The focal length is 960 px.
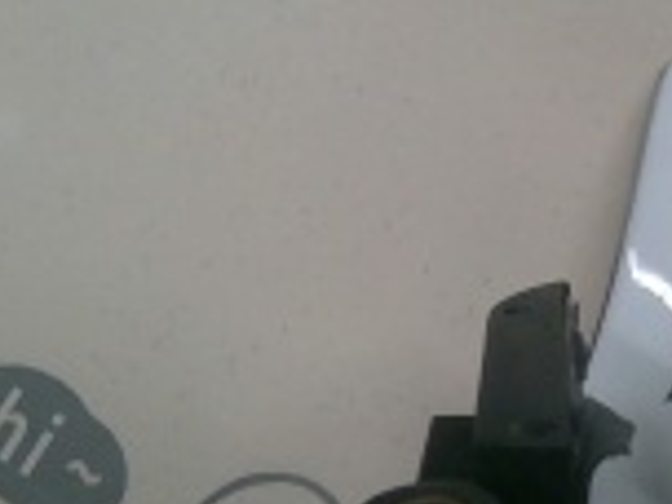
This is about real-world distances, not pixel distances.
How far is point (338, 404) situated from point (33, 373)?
0.050 m

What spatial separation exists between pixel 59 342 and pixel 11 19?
0.205 ft

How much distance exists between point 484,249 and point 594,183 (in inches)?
0.78

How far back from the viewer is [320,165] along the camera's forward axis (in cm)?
16.0

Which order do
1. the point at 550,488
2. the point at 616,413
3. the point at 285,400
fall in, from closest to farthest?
the point at 550,488, the point at 616,413, the point at 285,400

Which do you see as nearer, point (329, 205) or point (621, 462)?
point (621, 462)

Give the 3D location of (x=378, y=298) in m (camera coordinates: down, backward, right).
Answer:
(0.007, -0.149, 0.007)

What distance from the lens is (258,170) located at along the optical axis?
16.3 cm

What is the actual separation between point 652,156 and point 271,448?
7.1 centimetres

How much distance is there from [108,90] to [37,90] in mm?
13

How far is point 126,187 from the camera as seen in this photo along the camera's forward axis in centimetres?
16.9

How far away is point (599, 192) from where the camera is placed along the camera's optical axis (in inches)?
5.64

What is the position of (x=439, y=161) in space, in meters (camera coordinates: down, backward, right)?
(-0.014, -0.153, 0.017)

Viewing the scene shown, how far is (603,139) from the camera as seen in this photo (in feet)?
0.479

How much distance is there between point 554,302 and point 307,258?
63 mm

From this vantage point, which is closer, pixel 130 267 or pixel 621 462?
pixel 621 462

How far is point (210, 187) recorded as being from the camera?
0.165 metres

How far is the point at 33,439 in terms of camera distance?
15.9 cm

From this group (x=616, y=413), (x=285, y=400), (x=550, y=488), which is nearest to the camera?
(x=550, y=488)

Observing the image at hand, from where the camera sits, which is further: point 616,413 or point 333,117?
point 333,117

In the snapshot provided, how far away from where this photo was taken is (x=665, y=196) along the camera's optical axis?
0.133 m

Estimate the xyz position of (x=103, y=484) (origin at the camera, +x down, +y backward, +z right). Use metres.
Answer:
(0.035, -0.152, -0.033)

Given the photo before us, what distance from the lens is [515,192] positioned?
0.148 m
